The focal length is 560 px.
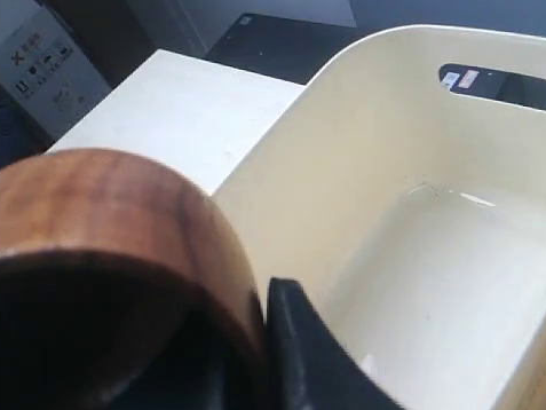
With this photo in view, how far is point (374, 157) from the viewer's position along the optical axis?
42.2 centimetres

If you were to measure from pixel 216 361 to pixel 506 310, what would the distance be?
0.33m

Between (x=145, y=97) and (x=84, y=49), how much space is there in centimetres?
97.3

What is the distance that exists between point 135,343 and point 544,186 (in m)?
0.34

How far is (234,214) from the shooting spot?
334 millimetres

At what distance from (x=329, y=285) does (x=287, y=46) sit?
2.168 ft

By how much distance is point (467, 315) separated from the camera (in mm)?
383

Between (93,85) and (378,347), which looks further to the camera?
(93,85)

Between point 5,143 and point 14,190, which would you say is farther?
point 5,143

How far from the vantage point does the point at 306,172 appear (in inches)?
14.85

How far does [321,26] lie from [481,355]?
29.12 inches

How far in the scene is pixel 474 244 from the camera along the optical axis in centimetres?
41.3

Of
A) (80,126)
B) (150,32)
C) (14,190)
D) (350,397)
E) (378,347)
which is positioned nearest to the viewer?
(350,397)

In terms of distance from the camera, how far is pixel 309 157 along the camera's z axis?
0.38 metres

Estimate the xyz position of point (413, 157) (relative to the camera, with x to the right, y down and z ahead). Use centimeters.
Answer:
(10.9, -3.7, 44.1)

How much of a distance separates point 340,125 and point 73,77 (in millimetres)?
1256

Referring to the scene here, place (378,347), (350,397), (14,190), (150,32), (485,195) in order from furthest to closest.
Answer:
(150,32) > (485,195) > (378,347) > (14,190) > (350,397)

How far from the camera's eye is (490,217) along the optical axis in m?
0.42

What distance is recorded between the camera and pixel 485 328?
37.4 cm

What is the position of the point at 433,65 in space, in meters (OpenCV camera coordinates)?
(0.105, -0.091, 0.370)

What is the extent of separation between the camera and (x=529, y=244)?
1.306ft

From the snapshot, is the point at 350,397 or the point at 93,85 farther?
the point at 93,85

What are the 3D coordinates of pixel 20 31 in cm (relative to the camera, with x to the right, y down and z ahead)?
(-60.6, -41.6, 132.2)
